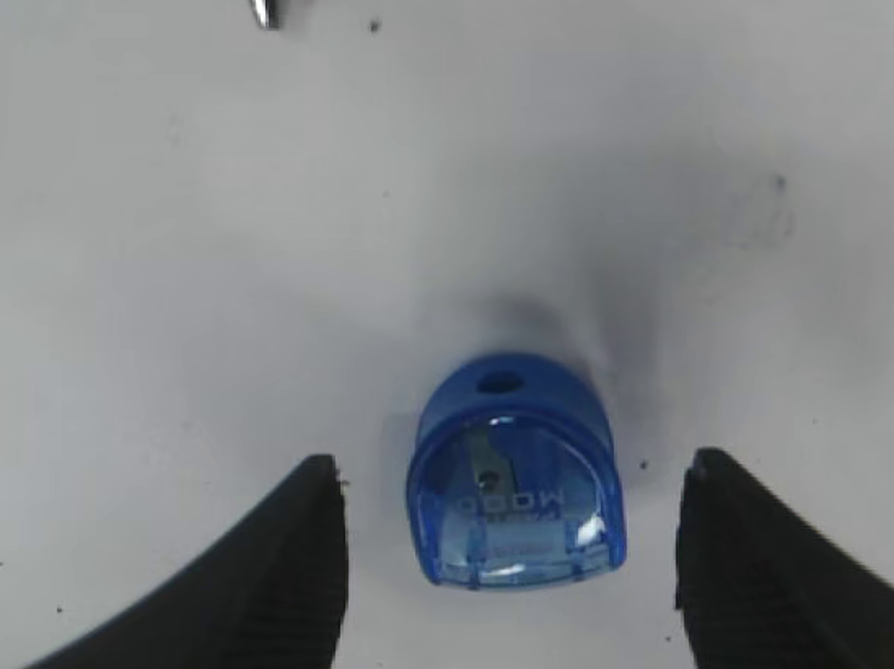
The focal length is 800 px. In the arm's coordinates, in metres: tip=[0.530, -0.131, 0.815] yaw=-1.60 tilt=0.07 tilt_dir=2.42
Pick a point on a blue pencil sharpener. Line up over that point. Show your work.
Blue pencil sharpener: pixel (515, 489)
Spot straight below the gripper: (510, 445)
Offset right in the picture ≈ 0.001 m
Offset up in the picture ≈ -0.009 m
Picture right, in the arm's axes = (cos(yaw), sin(yaw)) = (cos(-1.60), sin(-1.60)) = (-0.029, -1.000)
Picture up, in the arm's axes = (-sin(yaw), cos(yaw)) = (1.000, -0.029)
Move = offset right · picture right + offset up · picture up = 0.001 · (-0.029, -1.000) + (-0.009) · (1.000, -0.029) = (-0.009, -0.001) m
Target = tip + move = (0.530, -0.131) + (-0.009, -0.001) = (0.521, -0.132) m
Length of the move = √((-0.009)² + (-0.001)²) = 0.009 m
Lined up before moving (within 0.02 m)? 0.009 < 0.02, so yes
